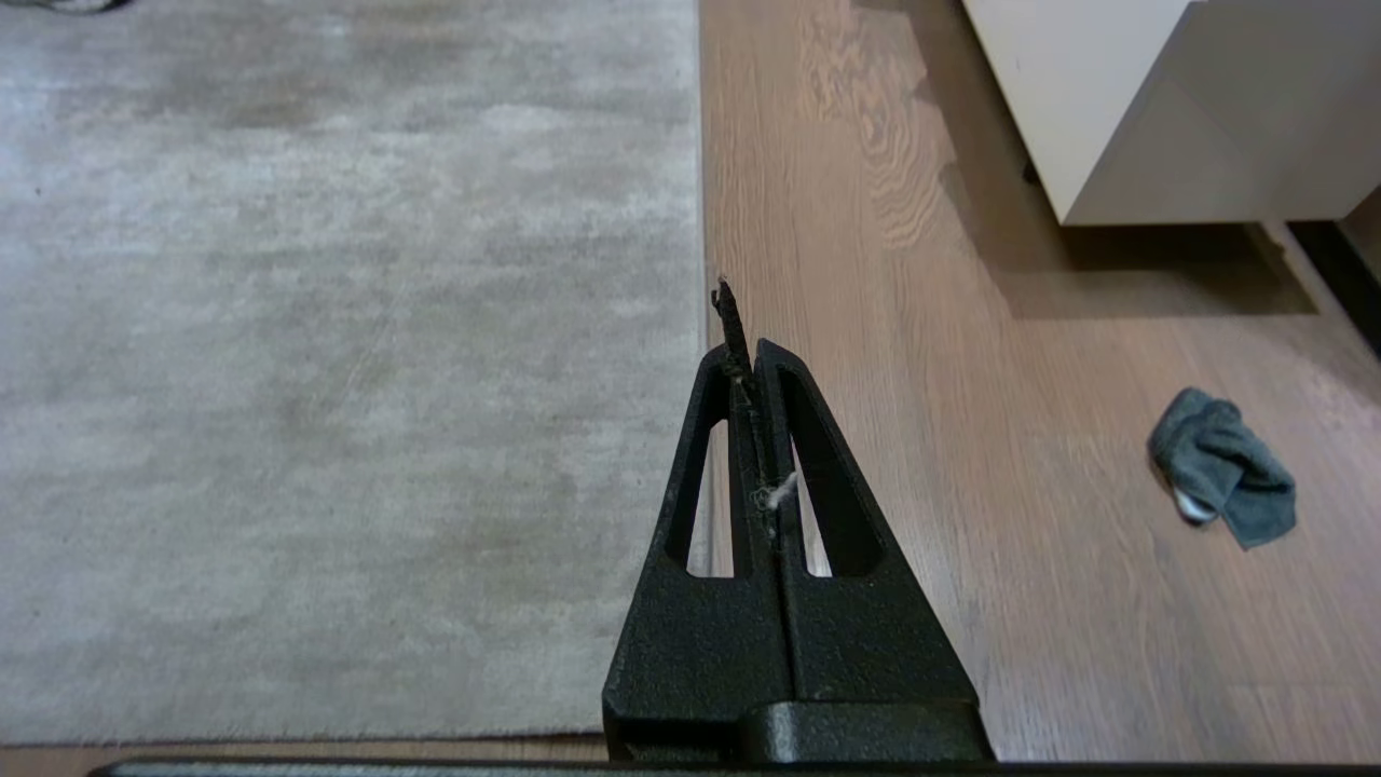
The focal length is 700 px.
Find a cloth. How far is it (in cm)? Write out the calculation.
Location: (1221, 467)
Endpoints: (1178, 506), (1262, 440)
Span in the image = √((1262 - 1178)² + (506 - 440)²) = 107 px
Physical span ≈ 11.6 cm
Depth = focal length × physical span / span in the image = 700 × 11.6 / 107 = 75.9 cm
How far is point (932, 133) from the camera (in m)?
1.183
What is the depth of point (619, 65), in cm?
128.2
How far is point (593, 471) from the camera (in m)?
0.840
